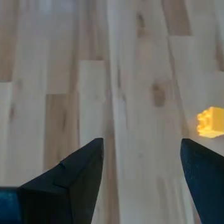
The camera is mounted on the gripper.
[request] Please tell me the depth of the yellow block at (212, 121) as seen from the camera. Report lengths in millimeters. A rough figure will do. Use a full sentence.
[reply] The z-distance from the camera to the yellow block at (212, 121) is 244mm.
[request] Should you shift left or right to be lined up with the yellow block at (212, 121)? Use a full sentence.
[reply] The side of the gripper that the yellow block at (212, 121) is on is the right.
